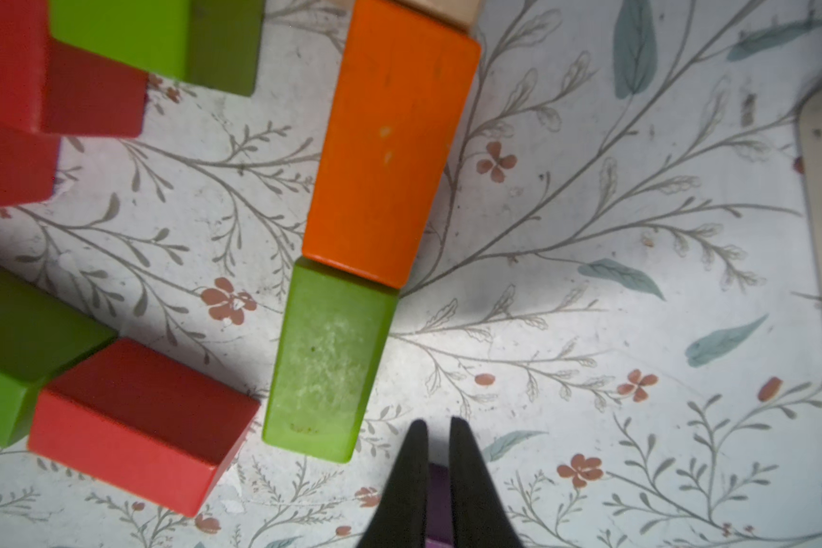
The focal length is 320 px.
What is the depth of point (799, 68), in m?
0.098
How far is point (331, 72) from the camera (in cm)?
9.9
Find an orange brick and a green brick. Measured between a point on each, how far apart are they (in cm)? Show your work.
Orange brick: at (390, 139), depth ≈ 7.7 cm
Green brick: at (328, 363), depth ≈ 9.5 cm
Difference in the image plane ≈ 6.0 cm
Depth difference = 9.5 − 7.7 = 1.8 cm
Total distance = √(difference in the image plane² + depth difference²) = √(6.0² + 1.8²) = 6.3 cm
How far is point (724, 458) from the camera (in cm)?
14.2
